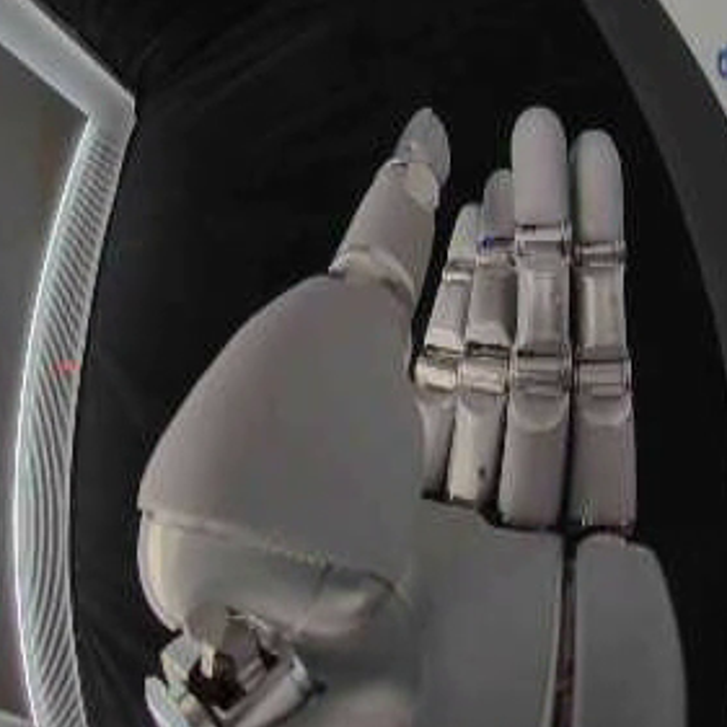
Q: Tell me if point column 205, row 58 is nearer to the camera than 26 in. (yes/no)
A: No
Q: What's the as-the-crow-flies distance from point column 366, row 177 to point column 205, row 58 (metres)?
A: Roughly 1.117 m
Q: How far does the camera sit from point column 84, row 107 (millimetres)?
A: Roughly 1100 mm
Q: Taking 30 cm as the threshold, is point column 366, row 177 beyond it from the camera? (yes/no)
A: Yes
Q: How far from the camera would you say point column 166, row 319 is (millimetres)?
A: Roughly 934 mm
